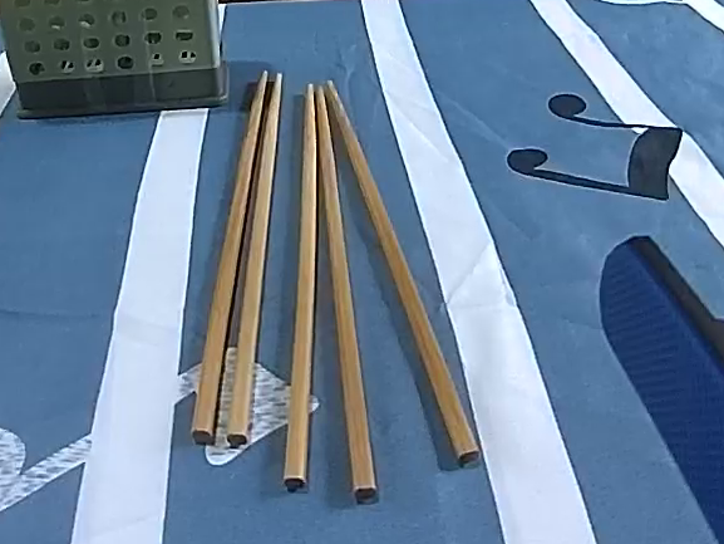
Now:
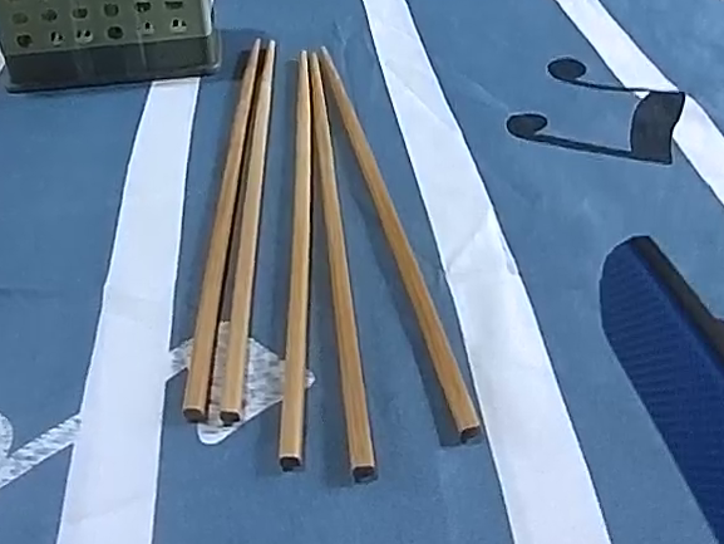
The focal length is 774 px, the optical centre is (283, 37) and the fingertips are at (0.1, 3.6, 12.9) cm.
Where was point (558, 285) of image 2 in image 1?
[555, 317]
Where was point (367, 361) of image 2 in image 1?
[368, 386]
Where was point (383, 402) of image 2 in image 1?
[384, 426]
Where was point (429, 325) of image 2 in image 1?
[429, 351]
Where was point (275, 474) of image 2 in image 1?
[280, 494]
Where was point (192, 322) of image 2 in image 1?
[200, 348]
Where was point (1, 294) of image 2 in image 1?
[13, 317]
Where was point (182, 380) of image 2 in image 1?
[190, 403]
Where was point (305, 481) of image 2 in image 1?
[309, 502]
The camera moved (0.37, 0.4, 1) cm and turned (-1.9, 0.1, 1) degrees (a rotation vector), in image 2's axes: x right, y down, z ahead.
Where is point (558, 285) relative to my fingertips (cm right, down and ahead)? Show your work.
Same point in image 1: (555, 317)
Lens distortion: too large to triangulate
Estimated depth ≈ 26.8 cm
Right of the camera ≈ 10.4 cm
Down from the camera ≈ 9.4 cm
Offset = (right, down, depth) − fingertips = (10.4, 9.4, 26.8) − (0.1, 3.6, 12.9) = (10.3, 5.8, 13.9) cm
Between the fingers? no
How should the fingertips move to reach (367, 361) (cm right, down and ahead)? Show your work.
Same point in image 1: (368, 386)
Lens distortion: too large to triangulate
Estimated depth ≈ 24.7 cm
Right of the camera ≈ 2.8 cm
Down from the camera ≈ 11.1 cm
Offset = (right, down, depth) − fingertips = (2.8, 11.1, 24.7) − (0.1, 3.6, 12.9) = (2.7, 7.5, 11.8) cm
Between the fingers? no
